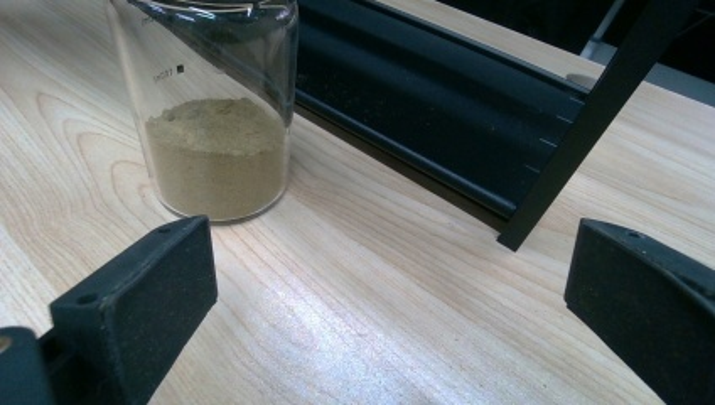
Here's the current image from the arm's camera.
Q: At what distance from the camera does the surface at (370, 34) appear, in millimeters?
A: 279 millimeters
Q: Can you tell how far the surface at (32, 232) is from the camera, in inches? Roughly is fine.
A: 5 inches
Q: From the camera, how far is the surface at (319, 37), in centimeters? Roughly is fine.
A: 27 centimeters
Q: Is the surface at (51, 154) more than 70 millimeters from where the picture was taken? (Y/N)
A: Y
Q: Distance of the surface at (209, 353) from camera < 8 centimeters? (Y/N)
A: N
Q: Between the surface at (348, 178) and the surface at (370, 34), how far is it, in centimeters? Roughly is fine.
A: 15 centimeters
